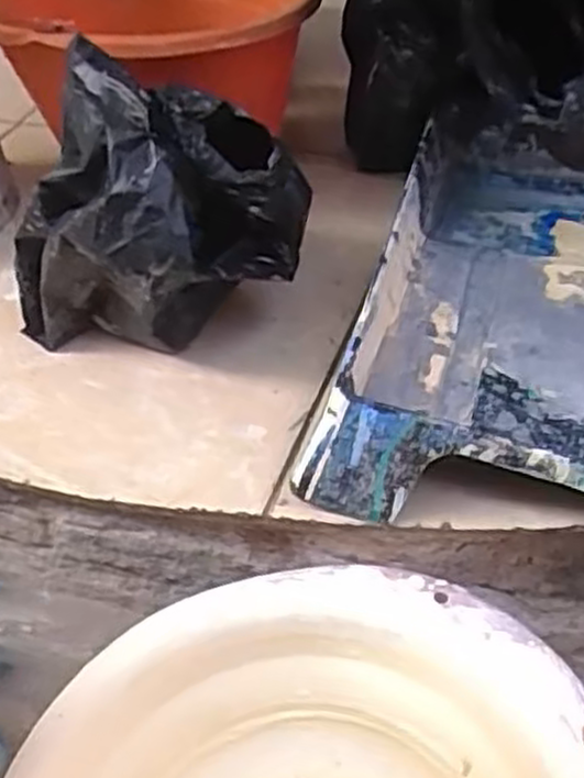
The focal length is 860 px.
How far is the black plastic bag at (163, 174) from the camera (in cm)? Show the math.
Endpoints: (75, 35), (75, 337)
True size ≈ 18.8 cm
Size in pixels = 337 - 35 = 302 px
Depth = focal length × true size / size in pixels = 860 × 18.8 / 302 = 53.5 cm
